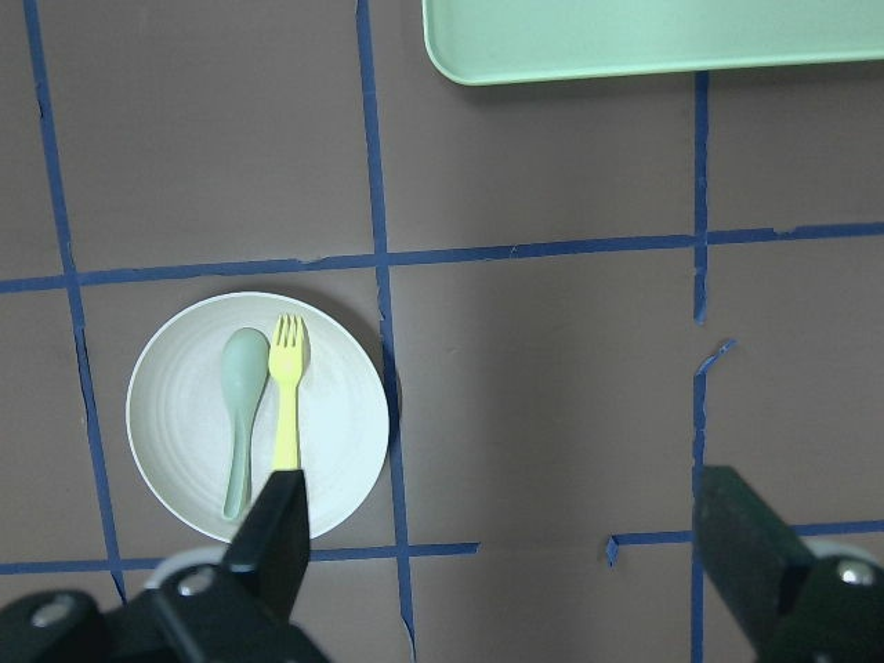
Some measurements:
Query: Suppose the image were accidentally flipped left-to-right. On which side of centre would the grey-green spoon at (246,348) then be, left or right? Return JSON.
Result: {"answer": "right"}
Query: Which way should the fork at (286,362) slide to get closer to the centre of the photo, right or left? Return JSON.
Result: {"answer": "right"}
